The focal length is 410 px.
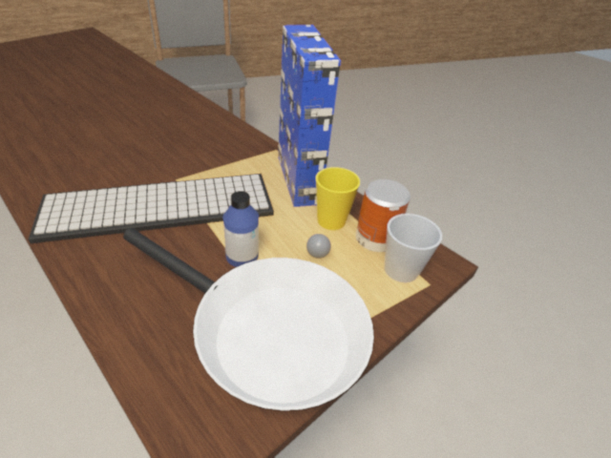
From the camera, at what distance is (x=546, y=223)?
2.12 m

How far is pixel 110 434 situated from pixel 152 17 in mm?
1938

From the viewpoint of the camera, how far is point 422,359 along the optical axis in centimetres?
148.6

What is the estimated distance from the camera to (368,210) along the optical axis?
0.69 m

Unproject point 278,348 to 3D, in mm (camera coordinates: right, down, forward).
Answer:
(-38, 167, 569)

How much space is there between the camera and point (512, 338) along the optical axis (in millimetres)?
1588

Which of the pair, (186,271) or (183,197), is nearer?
(186,271)

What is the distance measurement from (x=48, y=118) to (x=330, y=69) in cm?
79.2

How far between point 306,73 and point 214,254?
13.07 inches

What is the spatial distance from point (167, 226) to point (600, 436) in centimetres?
146.1

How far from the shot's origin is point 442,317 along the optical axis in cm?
163.3

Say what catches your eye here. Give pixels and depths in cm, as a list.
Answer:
- ball (318,245): 68.3 cm
- cup (405,257): 63.8 cm
- can (380,212): 67.3 cm
- keyboard (143,207): 75.1 cm

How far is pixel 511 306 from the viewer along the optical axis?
5.584 feet

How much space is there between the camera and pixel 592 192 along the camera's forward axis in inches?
93.02

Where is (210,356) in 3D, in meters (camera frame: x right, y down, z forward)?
(-0.125, 0.167, 0.529)

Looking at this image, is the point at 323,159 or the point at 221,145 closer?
the point at 323,159

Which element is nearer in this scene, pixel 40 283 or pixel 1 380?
pixel 1 380

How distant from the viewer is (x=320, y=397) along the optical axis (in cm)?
50.2
